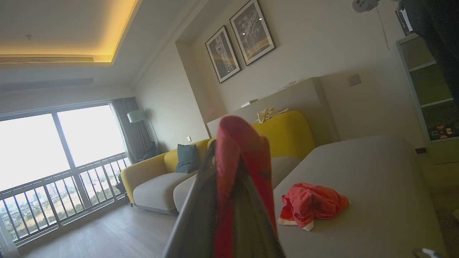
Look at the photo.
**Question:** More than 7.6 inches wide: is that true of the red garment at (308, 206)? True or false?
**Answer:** False

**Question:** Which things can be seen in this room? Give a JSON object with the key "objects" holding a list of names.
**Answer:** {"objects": ["sofa", "cushion", "window", "railing", "curtain", "floor lamp", "framed pictures", "shelves", "red cloth", "gripper"]}

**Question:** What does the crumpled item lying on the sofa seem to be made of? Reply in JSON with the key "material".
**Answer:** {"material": "fabric"}

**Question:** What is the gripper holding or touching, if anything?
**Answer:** A red cloth

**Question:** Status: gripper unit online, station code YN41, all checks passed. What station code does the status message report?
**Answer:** YN41

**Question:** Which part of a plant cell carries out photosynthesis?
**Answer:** The chloroplast

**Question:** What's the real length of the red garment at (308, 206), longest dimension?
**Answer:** 7.1 inches

